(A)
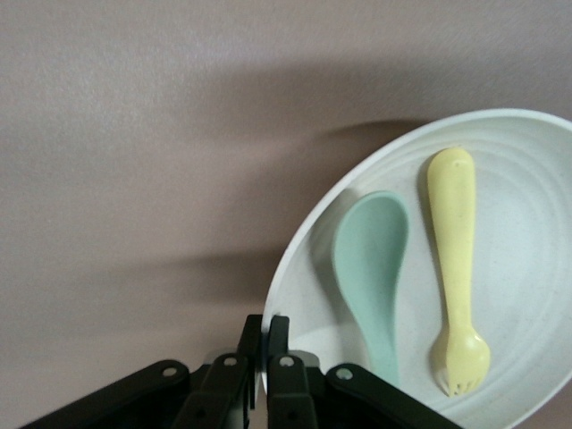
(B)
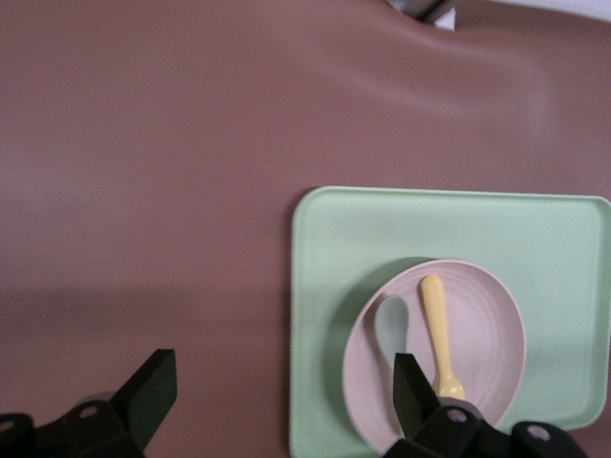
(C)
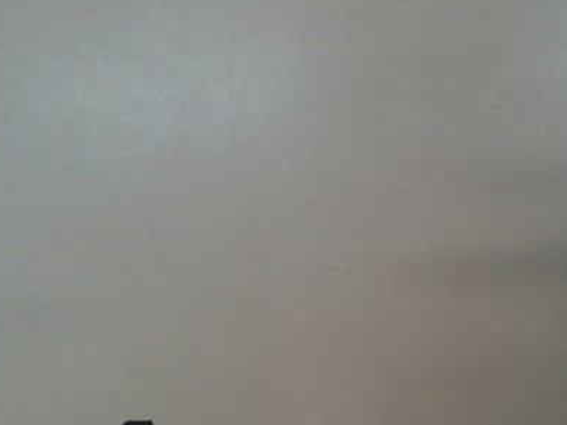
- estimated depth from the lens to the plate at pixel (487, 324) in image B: 37 centimeters.
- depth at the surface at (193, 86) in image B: 30 centimeters.
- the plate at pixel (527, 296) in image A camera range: 21 centimeters.
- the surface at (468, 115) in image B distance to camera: 37 centimeters.
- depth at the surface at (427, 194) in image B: 36 centimeters.
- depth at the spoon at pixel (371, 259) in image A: 19 centimeters.
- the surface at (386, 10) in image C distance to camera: 55 centimeters.
